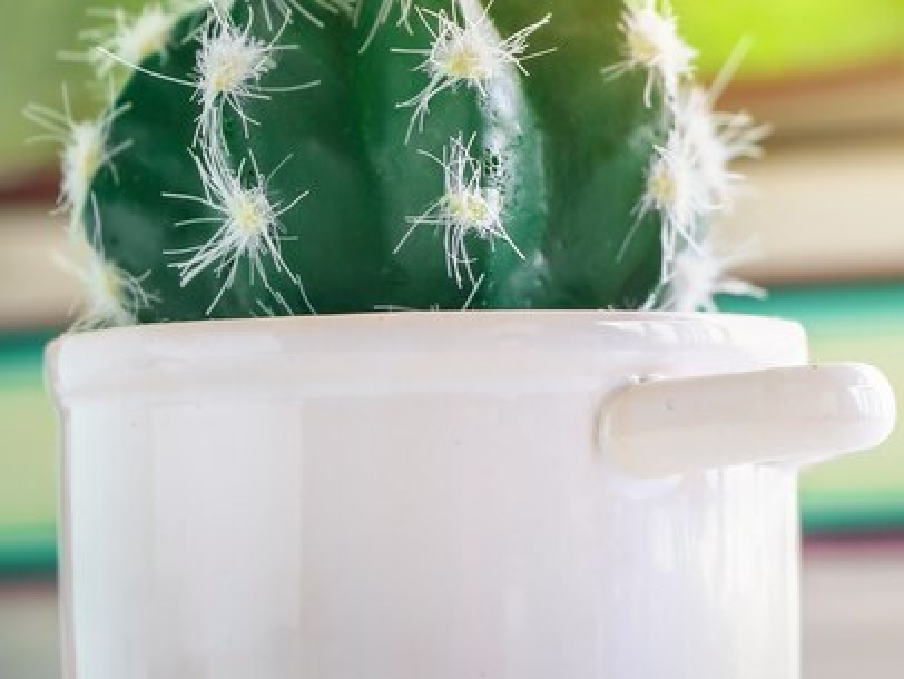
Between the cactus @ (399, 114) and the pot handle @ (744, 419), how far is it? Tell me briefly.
~1.7in
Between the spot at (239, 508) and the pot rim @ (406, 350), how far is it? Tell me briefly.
~0.8in
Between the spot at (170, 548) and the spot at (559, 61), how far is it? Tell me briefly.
~2.3in
